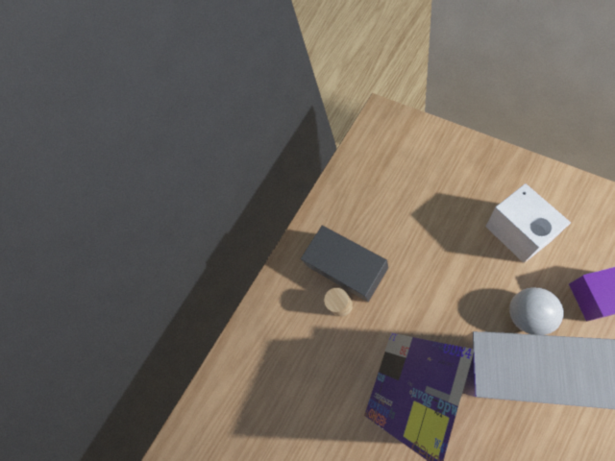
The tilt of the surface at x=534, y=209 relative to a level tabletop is 0°.
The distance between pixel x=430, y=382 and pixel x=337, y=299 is 15.7 cm.
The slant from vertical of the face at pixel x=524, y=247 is 0°.
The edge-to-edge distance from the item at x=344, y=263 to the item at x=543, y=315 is 15.6 cm.
